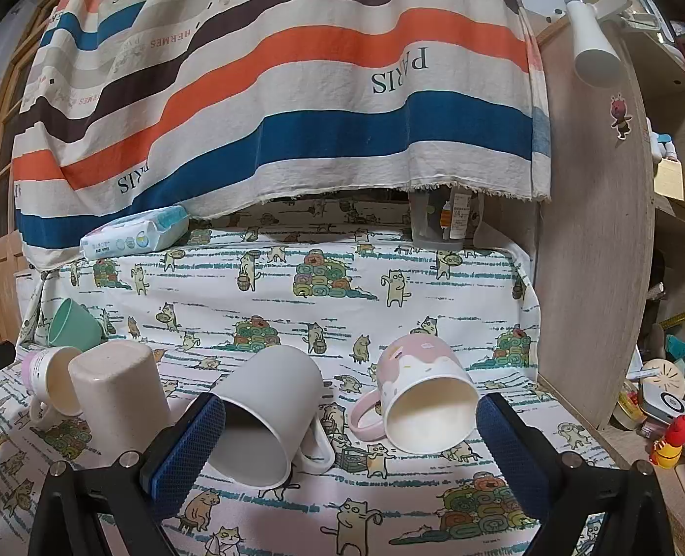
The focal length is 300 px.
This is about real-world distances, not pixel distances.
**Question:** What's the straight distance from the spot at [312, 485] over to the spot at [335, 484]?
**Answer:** 0.7 inches

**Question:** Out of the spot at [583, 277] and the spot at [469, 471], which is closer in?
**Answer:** the spot at [469, 471]

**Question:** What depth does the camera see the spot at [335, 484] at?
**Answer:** 7.5 inches

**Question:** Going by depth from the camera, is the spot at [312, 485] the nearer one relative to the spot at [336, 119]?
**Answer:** yes

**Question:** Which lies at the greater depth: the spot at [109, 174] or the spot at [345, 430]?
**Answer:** the spot at [109, 174]

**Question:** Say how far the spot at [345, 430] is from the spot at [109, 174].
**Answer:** 24.7 inches

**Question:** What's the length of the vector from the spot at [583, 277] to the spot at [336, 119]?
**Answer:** 14.3 inches

